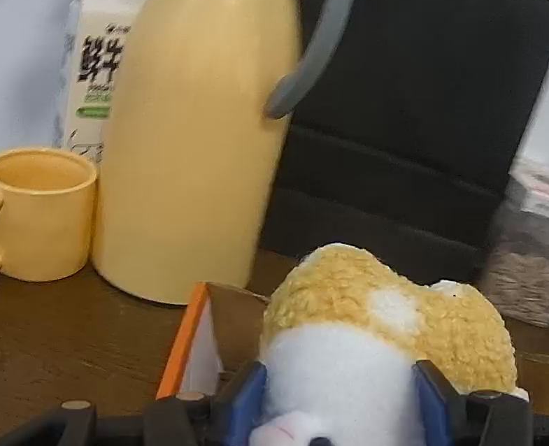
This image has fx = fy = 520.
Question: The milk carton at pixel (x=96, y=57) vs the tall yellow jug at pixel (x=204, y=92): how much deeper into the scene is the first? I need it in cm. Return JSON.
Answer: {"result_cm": 7.8}

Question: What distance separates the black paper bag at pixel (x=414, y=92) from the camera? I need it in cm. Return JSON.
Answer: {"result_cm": 46.8}

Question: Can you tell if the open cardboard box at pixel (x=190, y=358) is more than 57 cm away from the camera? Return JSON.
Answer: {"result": false}

